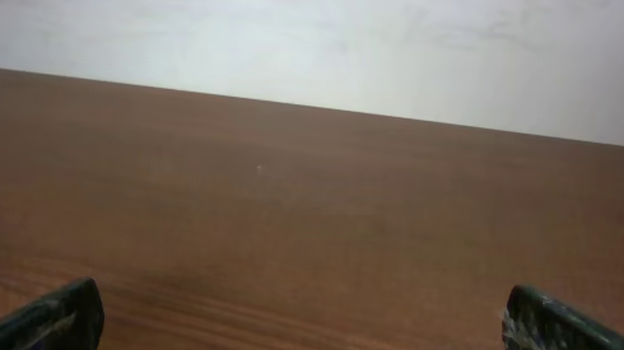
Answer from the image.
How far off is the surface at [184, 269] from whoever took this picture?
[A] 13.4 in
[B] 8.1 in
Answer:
[A] 13.4 in
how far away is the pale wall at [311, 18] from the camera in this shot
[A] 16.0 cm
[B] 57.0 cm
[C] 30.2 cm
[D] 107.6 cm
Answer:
[B] 57.0 cm
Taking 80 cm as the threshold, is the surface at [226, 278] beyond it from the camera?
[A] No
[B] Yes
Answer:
[A] No
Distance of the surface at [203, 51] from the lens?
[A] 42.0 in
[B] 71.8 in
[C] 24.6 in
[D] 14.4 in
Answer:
[C] 24.6 in
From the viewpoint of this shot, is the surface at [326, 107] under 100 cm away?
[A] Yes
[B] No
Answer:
[A] Yes
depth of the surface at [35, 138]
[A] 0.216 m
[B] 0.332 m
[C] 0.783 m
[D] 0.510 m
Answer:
[D] 0.510 m
